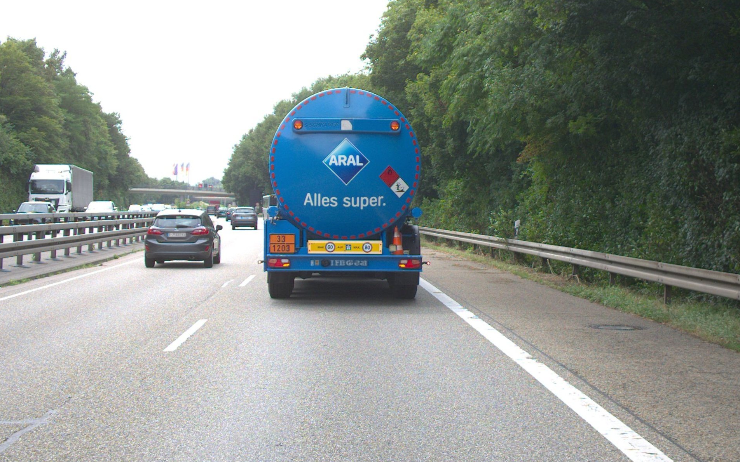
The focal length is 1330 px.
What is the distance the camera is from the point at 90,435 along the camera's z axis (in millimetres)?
8926

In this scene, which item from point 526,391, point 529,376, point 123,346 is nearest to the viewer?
point 526,391

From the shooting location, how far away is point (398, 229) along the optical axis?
20.3 meters

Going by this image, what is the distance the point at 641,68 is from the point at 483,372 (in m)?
14.7

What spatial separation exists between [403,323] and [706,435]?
882 centimetres

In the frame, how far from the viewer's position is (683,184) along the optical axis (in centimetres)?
2671

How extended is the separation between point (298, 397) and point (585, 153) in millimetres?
31367

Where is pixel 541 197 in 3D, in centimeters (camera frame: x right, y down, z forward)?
(580, -113, 4500)

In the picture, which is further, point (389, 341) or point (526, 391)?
point (389, 341)

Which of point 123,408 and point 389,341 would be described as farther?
point 389,341

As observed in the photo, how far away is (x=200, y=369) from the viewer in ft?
41.1

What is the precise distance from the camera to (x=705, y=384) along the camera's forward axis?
1182cm

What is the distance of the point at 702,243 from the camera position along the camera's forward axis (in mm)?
26491

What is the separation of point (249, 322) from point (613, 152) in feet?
69.5

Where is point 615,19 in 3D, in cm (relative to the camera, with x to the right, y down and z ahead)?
(466, -398, 2526)

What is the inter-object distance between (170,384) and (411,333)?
17.1 feet

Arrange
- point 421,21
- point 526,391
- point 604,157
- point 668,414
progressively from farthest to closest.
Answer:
1. point 421,21
2. point 604,157
3. point 526,391
4. point 668,414

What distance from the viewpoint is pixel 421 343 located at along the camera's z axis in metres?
15.1

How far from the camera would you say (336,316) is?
18.8 metres

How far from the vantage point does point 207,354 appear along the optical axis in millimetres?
13913

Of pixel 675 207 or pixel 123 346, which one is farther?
pixel 675 207

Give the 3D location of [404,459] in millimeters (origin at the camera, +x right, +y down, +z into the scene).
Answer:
(207, 1384, 8117)

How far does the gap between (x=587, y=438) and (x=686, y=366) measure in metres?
4.54
